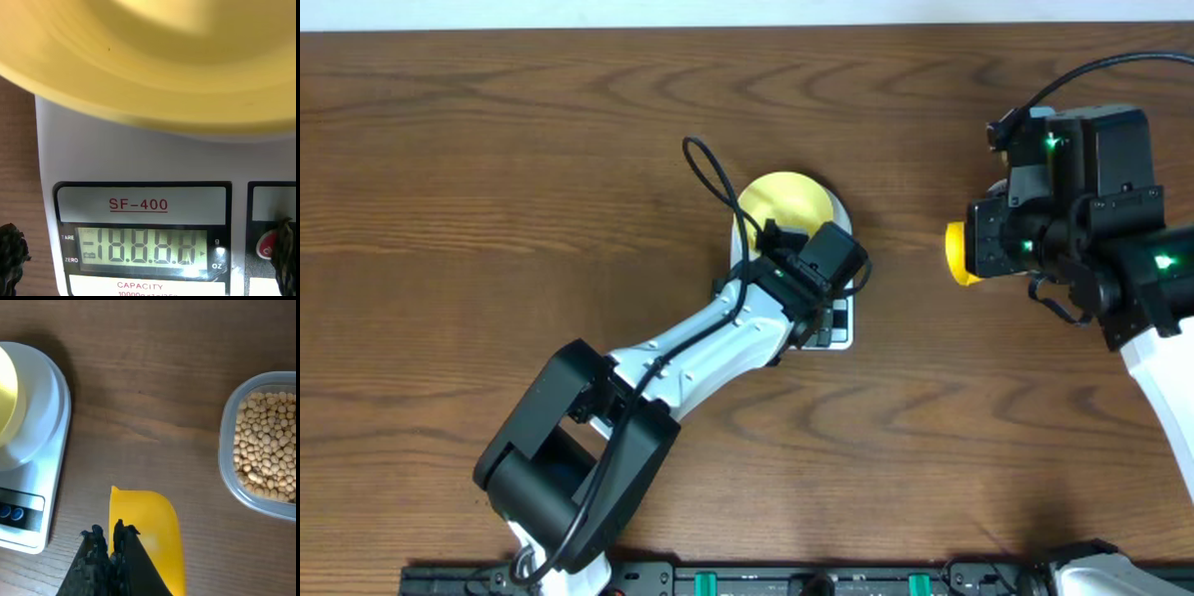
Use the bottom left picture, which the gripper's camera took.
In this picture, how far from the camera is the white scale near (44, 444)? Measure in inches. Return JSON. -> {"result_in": 12.4}
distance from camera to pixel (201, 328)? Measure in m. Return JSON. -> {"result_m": 0.362}
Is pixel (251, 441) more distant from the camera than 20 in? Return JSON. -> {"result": false}
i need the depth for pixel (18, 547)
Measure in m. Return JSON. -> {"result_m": 0.318}
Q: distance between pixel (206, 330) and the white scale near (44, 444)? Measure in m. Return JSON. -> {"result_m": 0.217}
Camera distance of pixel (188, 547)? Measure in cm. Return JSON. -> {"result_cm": 32.9}
